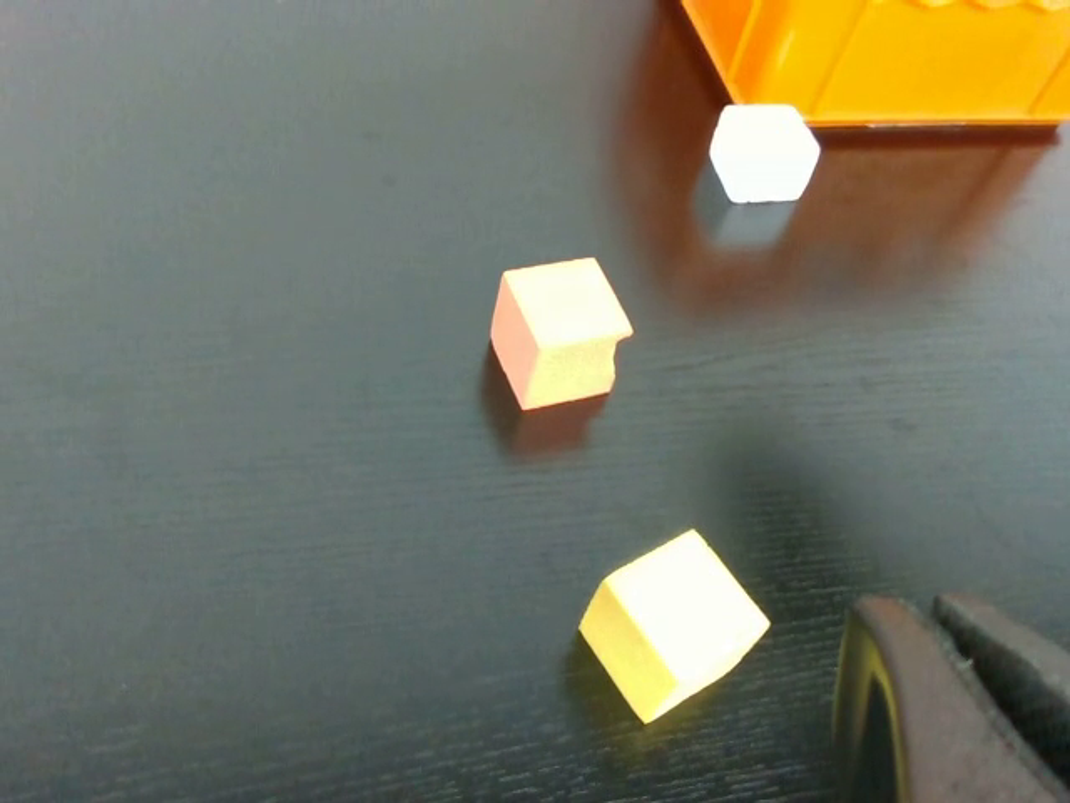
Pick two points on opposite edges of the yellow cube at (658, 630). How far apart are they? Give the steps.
True size ~ 5.0 cm
Opposite edges: (604, 667), (736, 578)
Apparent size = sqrt((736 - 604)**2 + (667 - 578)**2) = 159 px
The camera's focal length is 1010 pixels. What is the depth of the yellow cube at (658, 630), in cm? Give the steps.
Distance from the camera = focal length * true size / apparent size = 1010 * 5.0 / 159 = 31.8 cm
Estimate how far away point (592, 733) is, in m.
0.308
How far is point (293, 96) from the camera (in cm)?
46.6
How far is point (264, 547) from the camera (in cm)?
32.7
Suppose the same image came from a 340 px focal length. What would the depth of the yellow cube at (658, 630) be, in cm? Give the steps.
Distance from the camera = focal length * true size / apparent size = 340 * 5.0 / 159 = 10.7 cm
